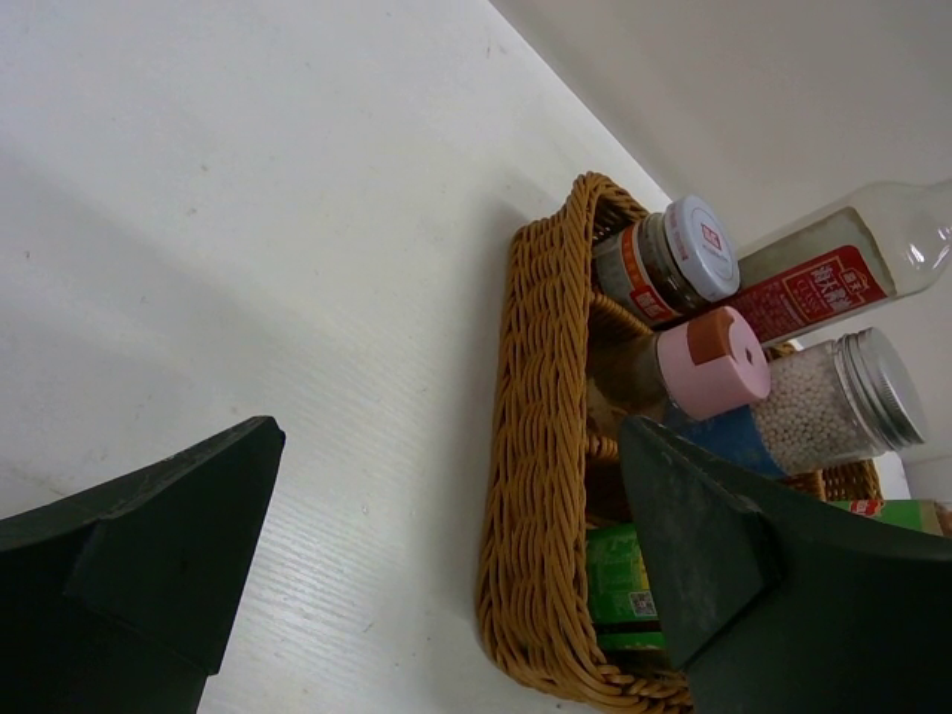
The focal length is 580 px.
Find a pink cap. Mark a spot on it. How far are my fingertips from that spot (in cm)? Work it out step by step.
Where the fingertips would meet: pixel (446, 429), depth: about 14.9 cm
Pink cap: pixel (711, 360), depth: about 25.8 cm
Ahead = object depth - fingertip depth = 25.8 - 14.9 = 10.9 cm
Right of the fingertips: about 11.5 cm
Down from the fingertips: about -1.9 cm
Distance = sqrt(ahead^2 + right^2 + down^2) = sqrt(10.9^2 + 11.5^2 + (-1.9)^2) = 16.0 cm
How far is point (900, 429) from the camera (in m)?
0.252
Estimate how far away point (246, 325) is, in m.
0.238
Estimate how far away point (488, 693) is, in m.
0.249
